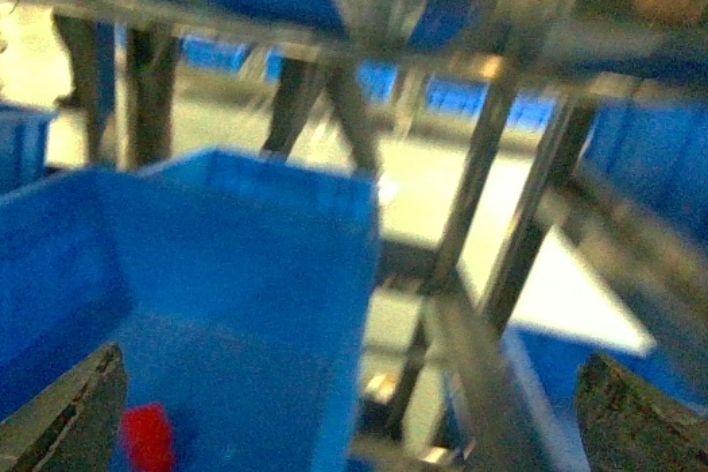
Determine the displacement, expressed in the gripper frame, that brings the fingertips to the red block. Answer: Left: 13.5 cm / down: 27.6 cm / forward: 21.4 cm.
